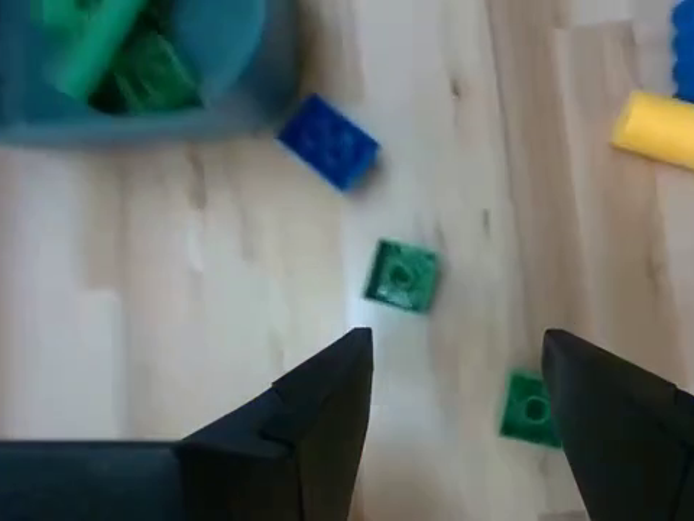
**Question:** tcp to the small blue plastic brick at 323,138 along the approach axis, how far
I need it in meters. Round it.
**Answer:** 0.16 meters

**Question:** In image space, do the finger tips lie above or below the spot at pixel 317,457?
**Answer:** above

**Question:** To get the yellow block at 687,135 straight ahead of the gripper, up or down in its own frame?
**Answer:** up

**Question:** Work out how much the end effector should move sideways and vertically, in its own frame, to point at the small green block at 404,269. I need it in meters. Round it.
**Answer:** left by 0.02 meters, down by 0.03 meters

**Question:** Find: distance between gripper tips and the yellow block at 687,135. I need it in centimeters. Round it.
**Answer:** 19 centimeters

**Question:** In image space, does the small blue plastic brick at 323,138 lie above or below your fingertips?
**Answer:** above

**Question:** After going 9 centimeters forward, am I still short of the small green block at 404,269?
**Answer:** yes

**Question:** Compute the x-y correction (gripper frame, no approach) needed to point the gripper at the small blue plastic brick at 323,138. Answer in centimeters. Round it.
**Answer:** left by 6 centimeters, up by 3 centimeters

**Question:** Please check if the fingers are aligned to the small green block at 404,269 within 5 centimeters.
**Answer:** yes

